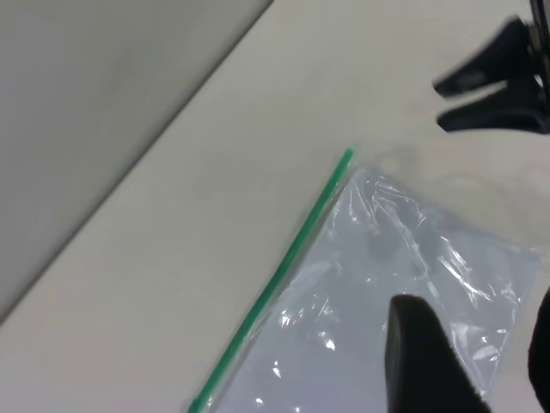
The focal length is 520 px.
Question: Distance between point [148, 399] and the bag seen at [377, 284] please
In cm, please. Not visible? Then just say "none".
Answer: 23.8 centimetres

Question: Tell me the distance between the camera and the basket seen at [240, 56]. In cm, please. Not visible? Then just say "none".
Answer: none

